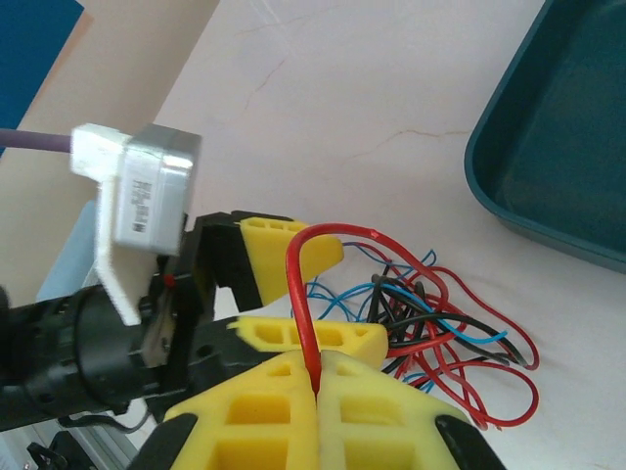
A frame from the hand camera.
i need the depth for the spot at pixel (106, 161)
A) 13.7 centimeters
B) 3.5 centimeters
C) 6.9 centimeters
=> A
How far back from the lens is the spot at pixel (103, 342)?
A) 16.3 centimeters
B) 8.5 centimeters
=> A
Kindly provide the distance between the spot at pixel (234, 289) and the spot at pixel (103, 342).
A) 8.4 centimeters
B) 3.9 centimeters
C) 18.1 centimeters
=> A
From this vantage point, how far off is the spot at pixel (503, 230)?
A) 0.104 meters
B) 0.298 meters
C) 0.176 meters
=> B
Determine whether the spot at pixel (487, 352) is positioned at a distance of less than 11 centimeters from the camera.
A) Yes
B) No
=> B
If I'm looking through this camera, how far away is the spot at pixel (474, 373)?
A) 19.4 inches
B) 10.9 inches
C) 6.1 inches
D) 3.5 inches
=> B
